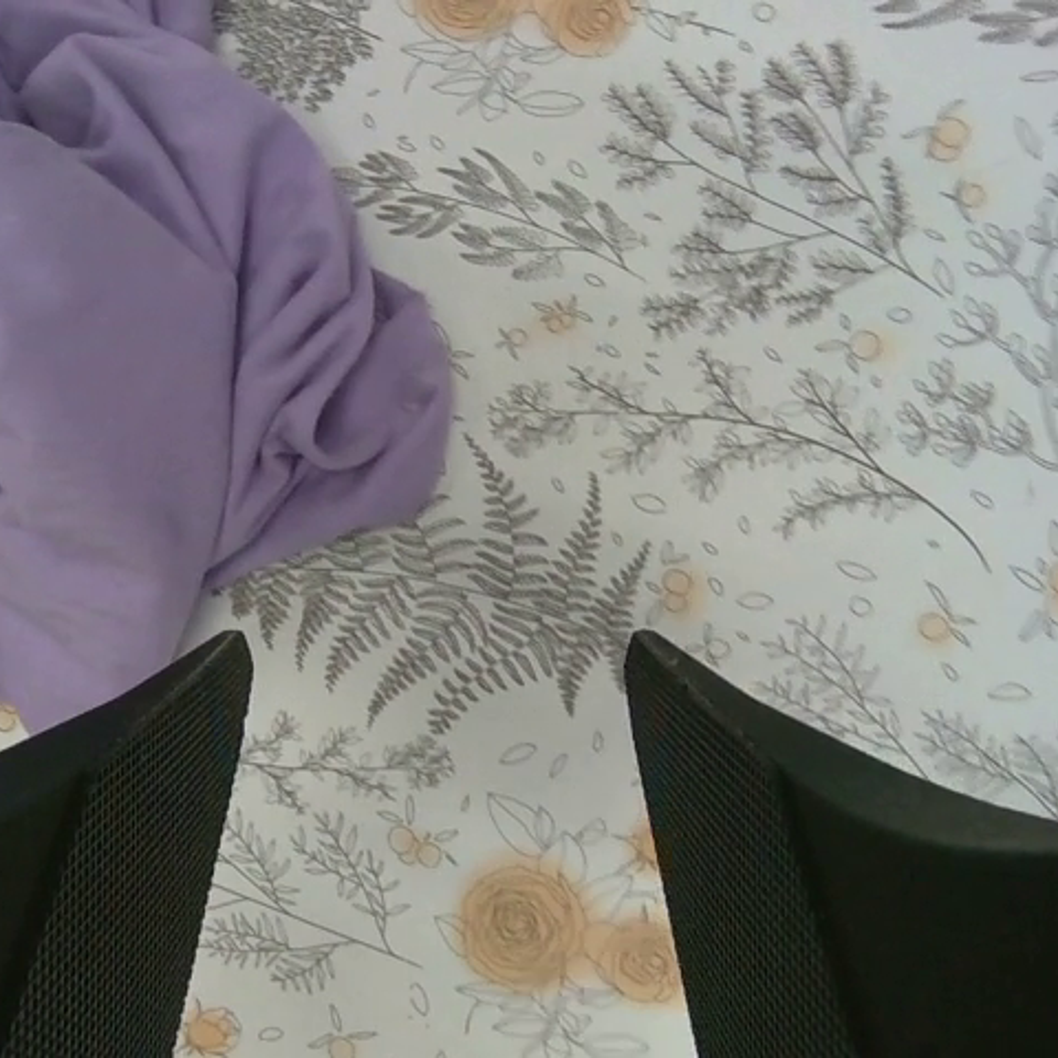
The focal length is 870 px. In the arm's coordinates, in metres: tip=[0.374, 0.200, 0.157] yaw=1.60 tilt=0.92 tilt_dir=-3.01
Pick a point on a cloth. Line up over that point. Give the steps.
Cloth: pixel (78, 358)
Going straight down, the gripper lands at: (497, 612)
Gap right in the image ≈ -0.096 m
Gap up in the image ≈ 0.066 m
Image right, in the arm's axes = (cos(yaw), sin(yaw)) = (cos(1.60), sin(1.60)) = (-0.029, 1.000)
Image up, in the arm's axes = (-sin(yaw), cos(yaw)) = (-1.000, -0.029)
Move = gap right × image right + gap up × image up = -0.096 × (-0.029, 1.000) + 0.066 × (-1.000, -0.029) = (-0.063, -0.098) m
Goal = tip + move = (0.374, 0.200) + (-0.063, -0.098) = (0.311, 0.102) m
Distance to move = √((-0.063)² + (-0.098)²) = 0.117 m
Already lined up (within 0.02 m)? 0.117 ≥ 0.02, so no
